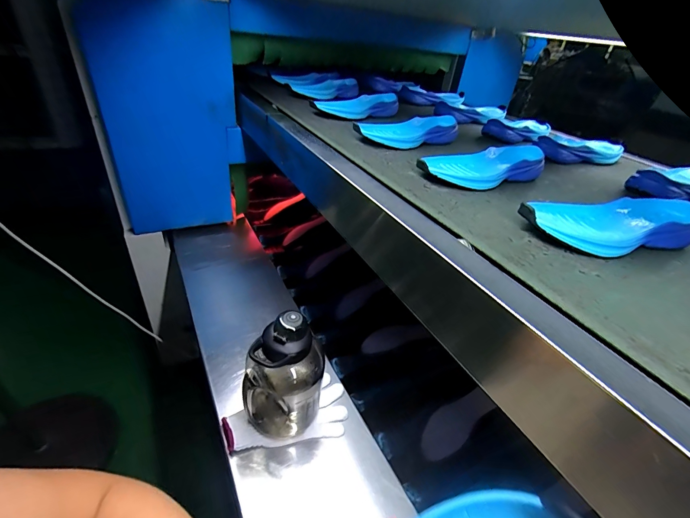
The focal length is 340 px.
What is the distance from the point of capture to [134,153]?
0.913 meters

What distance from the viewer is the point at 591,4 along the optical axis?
112.4 cm

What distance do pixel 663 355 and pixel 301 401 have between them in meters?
0.487

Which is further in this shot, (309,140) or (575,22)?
(575,22)

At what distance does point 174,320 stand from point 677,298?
1.199m

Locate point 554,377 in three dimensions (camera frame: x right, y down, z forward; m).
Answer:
(0.395, 0.224, 0.646)

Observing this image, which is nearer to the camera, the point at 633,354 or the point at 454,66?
the point at 633,354

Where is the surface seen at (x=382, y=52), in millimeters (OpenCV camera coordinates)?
(117, -652, 1079)

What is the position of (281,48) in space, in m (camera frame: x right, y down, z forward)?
(-0.169, -0.560, 0.910)

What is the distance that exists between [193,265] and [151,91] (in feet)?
1.381

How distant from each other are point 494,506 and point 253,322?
708 millimetres

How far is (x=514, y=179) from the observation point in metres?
0.571

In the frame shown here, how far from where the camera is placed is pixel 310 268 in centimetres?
101.1

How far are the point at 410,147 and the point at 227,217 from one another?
688mm

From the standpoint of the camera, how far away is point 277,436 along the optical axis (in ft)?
1.909

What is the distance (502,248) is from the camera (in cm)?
39.0

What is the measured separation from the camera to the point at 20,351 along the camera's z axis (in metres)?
1.184

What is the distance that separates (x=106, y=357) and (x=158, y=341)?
0.332 meters

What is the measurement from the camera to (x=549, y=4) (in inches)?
43.21

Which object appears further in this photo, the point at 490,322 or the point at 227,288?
the point at 227,288

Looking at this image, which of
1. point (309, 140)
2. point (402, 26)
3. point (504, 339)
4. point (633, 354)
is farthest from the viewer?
point (402, 26)

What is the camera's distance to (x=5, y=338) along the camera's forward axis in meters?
1.151

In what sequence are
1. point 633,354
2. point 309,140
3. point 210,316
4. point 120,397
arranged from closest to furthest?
point 633,354 → point 309,140 → point 210,316 → point 120,397
